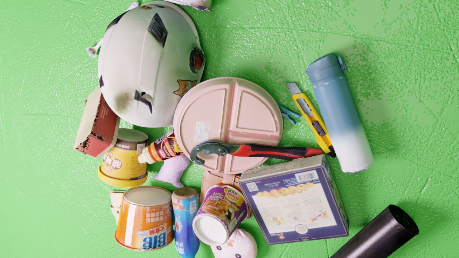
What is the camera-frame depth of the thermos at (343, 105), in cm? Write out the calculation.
Edge pixels: (322, 56), (364, 170)
Physical size parallel to the image plane ≈ 22.4 cm
Size in the image = √((364 - 322)² + (170 - 56)²) = 121 px
Focal length ≈ 330 px
Depth = focal length · physical size / size in the image = 330 · 22.4 / 121 = 61.1 cm
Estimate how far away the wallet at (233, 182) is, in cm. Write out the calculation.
Edge pixels: (199, 200), (250, 208)
Physical size parallel to the image plane ≈ 12.0 cm
Size in the image = √((250 - 199)² + (208 - 200)²) = 52 px
Depth = focal length · physical size / size in the image = 330 · 12.0 / 52 = 76.2 cm
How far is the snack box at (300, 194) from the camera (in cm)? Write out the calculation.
Edge pixels: (252, 212), (339, 193)
Physical size parallel to the image plane ≈ 18.5 cm
Size in the image = √((339 - 252)² + (212 - 193)²) = 89 px
Depth = focal length · physical size / size in the image = 330 · 18.5 / 89 = 68.6 cm
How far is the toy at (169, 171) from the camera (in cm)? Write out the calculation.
Edge pixels: (183, 154), (172, 184)
Physical size parallel to the image plane ≈ 7.9 cm
Size in the image = √((183 - 172)² + (184 - 154)²) = 32 px
Depth = focal length · physical size / size in the image = 330 · 7.9 / 32 = 81.5 cm
